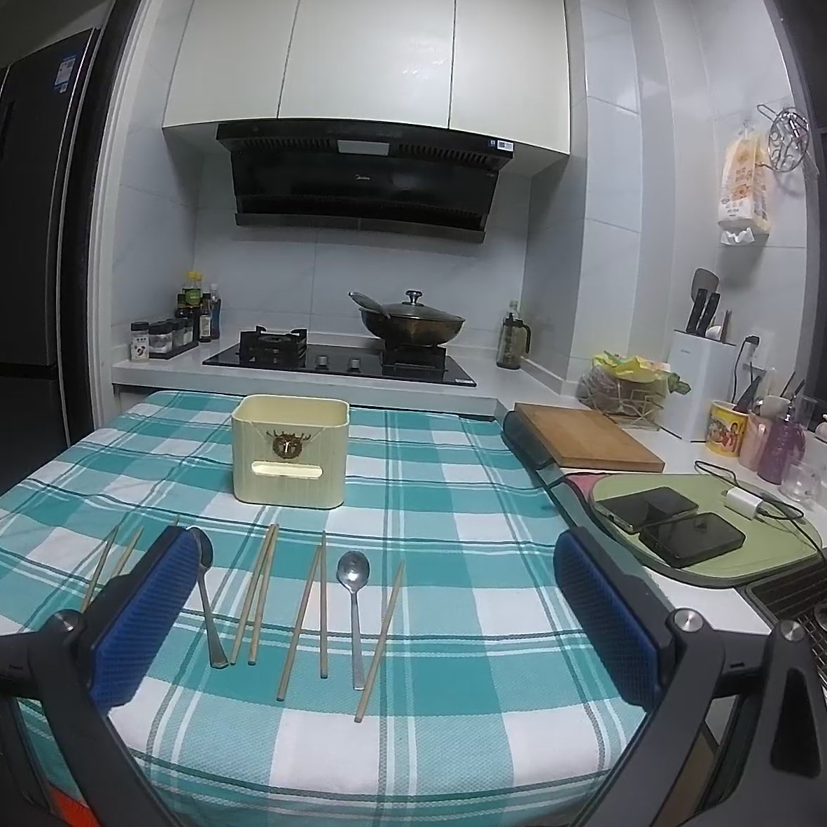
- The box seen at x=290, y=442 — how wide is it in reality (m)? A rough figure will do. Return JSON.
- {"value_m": 0.16}
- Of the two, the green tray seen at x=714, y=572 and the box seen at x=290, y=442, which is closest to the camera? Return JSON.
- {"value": "green tray"}
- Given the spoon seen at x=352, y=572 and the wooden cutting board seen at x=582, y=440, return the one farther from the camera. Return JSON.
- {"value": "wooden cutting board"}
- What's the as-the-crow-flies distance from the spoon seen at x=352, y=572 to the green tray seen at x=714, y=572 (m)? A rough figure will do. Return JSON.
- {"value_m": 0.41}
